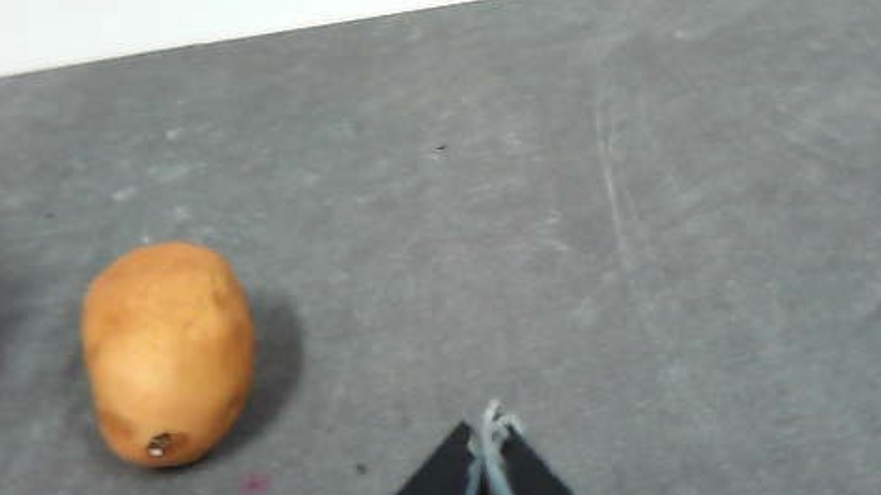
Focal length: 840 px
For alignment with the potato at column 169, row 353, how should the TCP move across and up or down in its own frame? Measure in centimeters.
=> Move 10.7 cm to the left and 5.3 cm down.
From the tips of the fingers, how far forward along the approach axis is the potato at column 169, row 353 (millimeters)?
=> Around 138 mm forward.
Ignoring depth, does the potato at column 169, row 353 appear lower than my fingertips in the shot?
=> No.
